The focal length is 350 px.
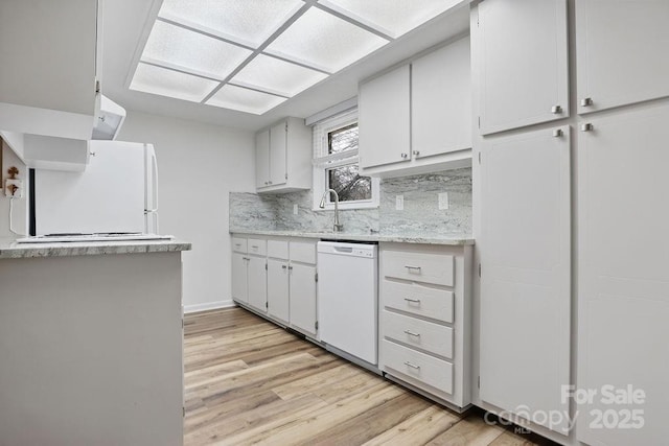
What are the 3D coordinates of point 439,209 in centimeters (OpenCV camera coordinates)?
(78, -10, 262)

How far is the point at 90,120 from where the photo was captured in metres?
1.31

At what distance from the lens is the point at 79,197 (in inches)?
103

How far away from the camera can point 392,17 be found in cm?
206

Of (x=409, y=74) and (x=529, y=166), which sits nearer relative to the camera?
(x=529, y=166)

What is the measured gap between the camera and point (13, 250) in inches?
44.4

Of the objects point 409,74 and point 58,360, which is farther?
point 409,74

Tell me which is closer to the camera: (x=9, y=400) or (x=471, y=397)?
(x=9, y=400)

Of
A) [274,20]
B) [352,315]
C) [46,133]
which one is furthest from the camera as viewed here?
[352,315]

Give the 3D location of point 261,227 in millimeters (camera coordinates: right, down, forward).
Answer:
(-956, 55, 4621)

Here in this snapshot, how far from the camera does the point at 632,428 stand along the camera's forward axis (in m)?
1.38

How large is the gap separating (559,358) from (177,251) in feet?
5.60

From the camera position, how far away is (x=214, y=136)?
4.25 metres

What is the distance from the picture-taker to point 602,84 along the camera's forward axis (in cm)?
143

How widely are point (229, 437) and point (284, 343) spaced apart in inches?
53.2

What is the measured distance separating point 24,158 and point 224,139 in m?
2.45

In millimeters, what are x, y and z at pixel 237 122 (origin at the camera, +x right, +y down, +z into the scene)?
(-1143, -1186, 4148)

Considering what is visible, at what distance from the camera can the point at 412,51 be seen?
2.38 metres

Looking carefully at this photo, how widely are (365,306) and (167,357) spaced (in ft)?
4.40

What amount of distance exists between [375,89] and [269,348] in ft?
7.40

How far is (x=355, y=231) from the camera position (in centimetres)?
341

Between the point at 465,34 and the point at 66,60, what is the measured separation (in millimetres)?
2026

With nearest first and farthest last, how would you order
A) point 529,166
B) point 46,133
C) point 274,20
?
point 46,133 → point 529,166 → point 274,20
